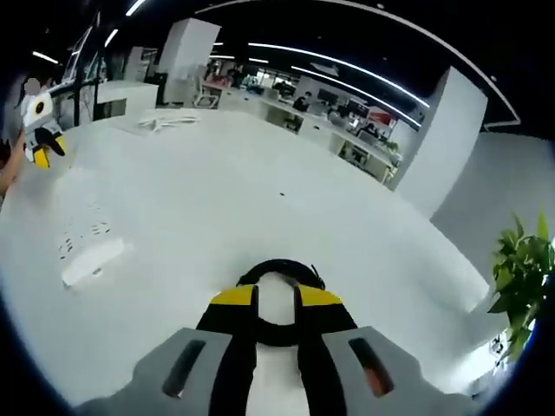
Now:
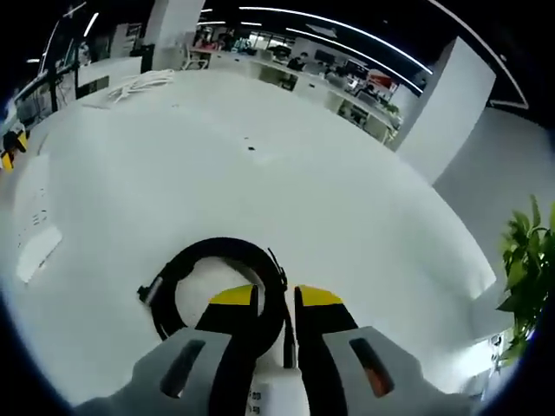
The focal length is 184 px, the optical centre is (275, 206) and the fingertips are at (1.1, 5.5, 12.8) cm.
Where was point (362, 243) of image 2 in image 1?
[372, 269]
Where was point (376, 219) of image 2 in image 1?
[381, 251]
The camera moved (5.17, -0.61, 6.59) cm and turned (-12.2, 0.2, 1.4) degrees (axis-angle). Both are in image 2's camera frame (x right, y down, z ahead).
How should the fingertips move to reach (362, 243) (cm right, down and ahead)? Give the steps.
In image 1: (372, 269)
Lens distortion: too large to triangulate
Estimated depth: about 22.7 cm
Right of the camera: about 11.9 cm
Down from the camera: about 5.1 cm
Offset = (right, down, depth) - fingertips = (11.9, 5.1, 22.7) - (1.1, 5.5, 12.8) = (10.8, -0.4, 9.9) cm
Between the fingers? no
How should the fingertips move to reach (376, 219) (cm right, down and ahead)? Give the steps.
In image 1: (381, 251)
Lens distortion: too large to triangulate
Estimated depth: about 28.0 cm
Right of the camera: about 17.3 cm
Down from the camera: about 2.2 cm
Offset = (right, down, depth) - fingertips = (17.3, 2.2, 28.0) - (1.1, 5.5, 12.8) = (16.2, -3.3, 15.2) cm
Between the fingers? no
